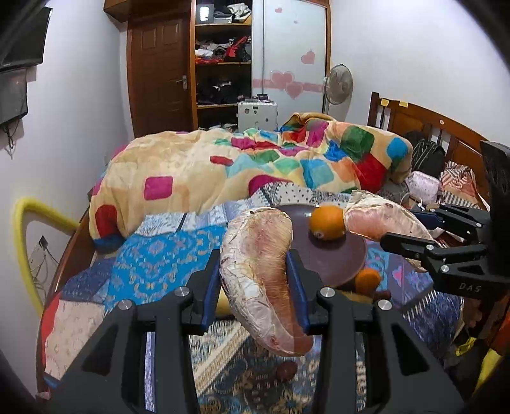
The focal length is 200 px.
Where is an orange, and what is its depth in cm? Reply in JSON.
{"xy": [328, 222], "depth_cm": 27.6}
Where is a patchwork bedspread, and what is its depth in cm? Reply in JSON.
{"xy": [153, 264], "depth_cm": 26.6}
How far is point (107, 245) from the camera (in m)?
0.492
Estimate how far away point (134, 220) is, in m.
0.498
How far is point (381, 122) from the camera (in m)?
1.322
